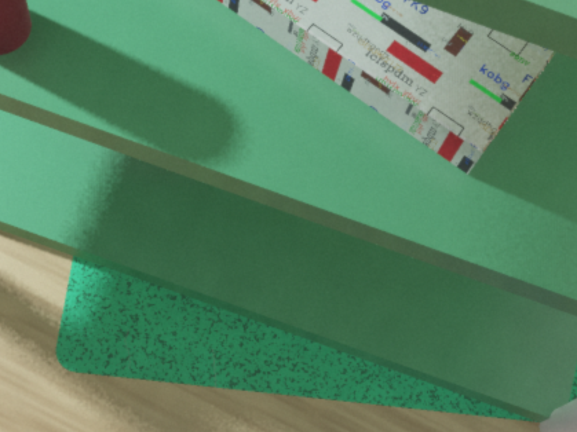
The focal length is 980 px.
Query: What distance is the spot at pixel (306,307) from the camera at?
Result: 51.4 cm
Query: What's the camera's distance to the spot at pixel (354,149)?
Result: 37.9 cm
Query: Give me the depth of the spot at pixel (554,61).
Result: 40.6 cm
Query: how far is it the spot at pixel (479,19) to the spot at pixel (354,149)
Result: 14.3 cm
